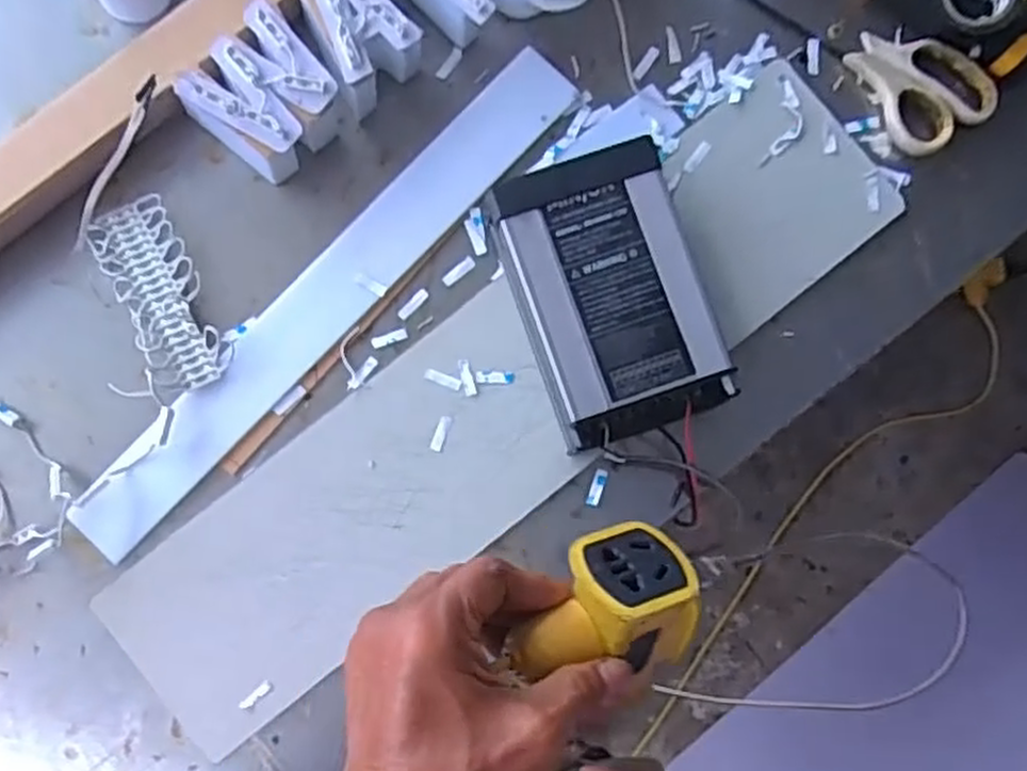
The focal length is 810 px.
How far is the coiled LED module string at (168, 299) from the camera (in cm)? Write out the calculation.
Endpoints: (118, 206), (199, 389)
True size ≈ 13.5 cm
Size in the image = √((199 − 118)² + (389 − 206)²) = 200 px
Distance from the camera = focal length × true size / size in the image = 810 × 13.5 / 200 = 54.7 cm
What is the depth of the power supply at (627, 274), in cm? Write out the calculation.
Endpoints: (563, 161), (655, 429)
True size ≈ 18.7 cm
Size in the image = √((655 − 563)² + (429 − 161)²) = 283 px
Distance from the camera = focal length × true size / size in the image = 810 × 18.7 / 283 = 53.5 cm
